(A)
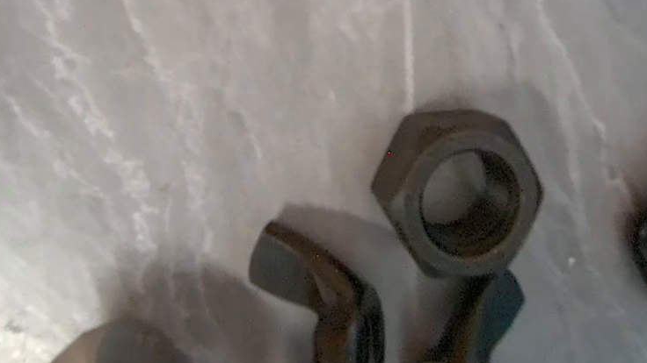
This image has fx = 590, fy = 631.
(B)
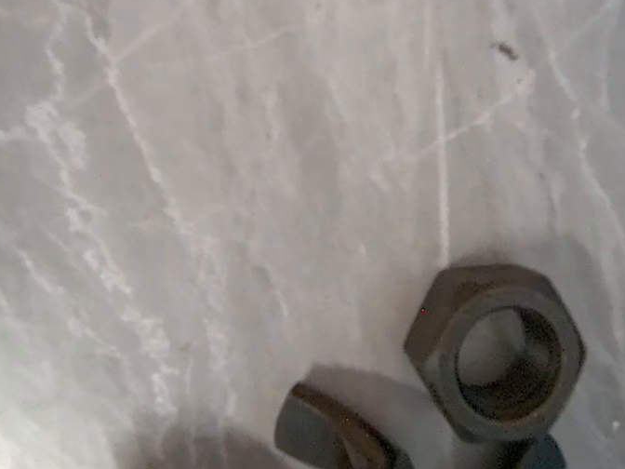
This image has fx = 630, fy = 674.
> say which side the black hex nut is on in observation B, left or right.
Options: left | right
right
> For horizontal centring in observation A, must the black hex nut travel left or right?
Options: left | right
left
